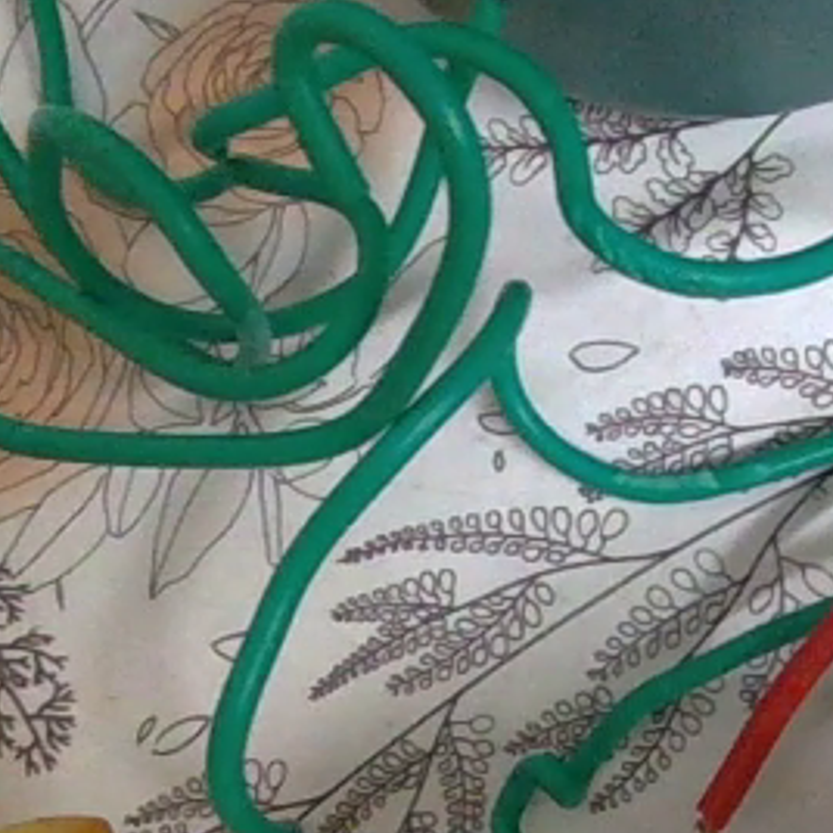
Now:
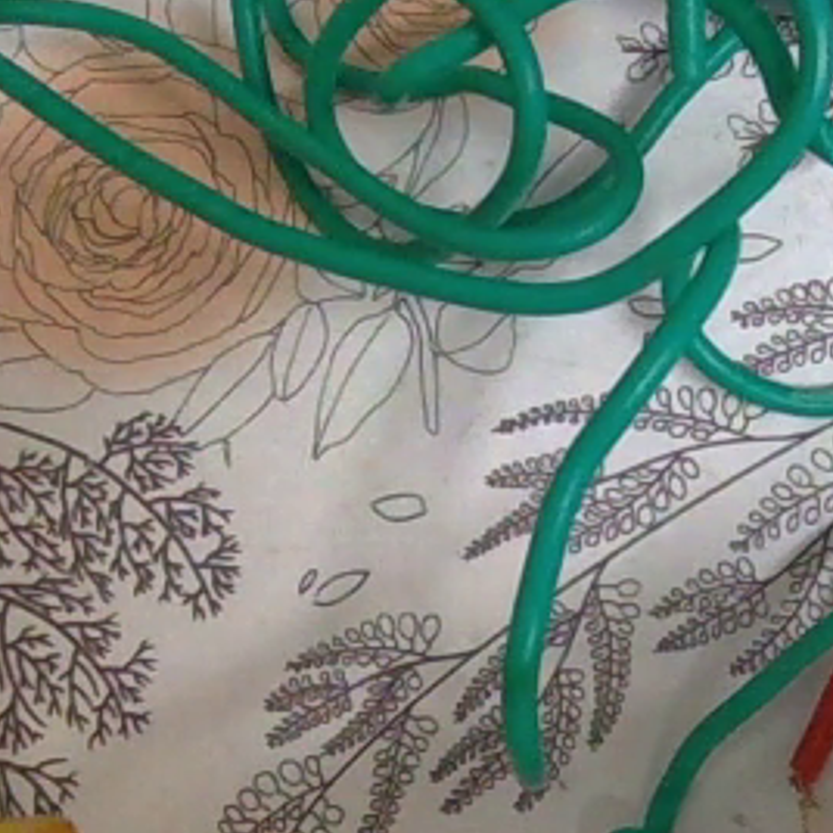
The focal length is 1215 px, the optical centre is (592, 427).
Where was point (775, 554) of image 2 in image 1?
[635, 682]
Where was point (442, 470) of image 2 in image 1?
[286, 606]
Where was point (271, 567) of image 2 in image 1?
[108, 716]
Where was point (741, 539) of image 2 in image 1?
[599, 667]
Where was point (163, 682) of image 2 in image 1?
out of view
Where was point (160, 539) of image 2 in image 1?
out of view
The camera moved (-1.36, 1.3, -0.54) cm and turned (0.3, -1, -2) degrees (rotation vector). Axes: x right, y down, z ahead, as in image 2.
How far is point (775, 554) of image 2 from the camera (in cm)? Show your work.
Same point in image 1: (635, 682)
Lens distortion: small
Corrected for the turn = (635, 682) rotated by (-0.3, 1, 2) degrees = (647, 691)
Parallax in y = 691 - 554 = 137 px
Pixels from centre = 691 - 427 = 264 px
Depth = (focal length · move down - pixels from centre · move ahead) / parallax = (1215 · 1.3 - 264 · (-0.54)) / 137 = (1579.5 - (-142.56)) / 137 = 1722.06 / 137 = 12.6 cm
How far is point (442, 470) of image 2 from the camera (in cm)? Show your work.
Same point in image 1: (286, 606)
Lens distortion: small
Corrected for the turn = (286, 606) rotated by (-0.3, 1, 2) degrees = (302, 601)
Parallax in x = 302 - 442 = -140 px
Pixels from centre = 302 - 592 = -290 px
Depth = (focal length · move right - pixels from centre · move ahead) / parallax = (1215 · (-1.36) - (-290) · (-0.54)) / (-140) = (-1652.4 - 156.6) / (-140) = -1809 / (-140) = 12.9 cm
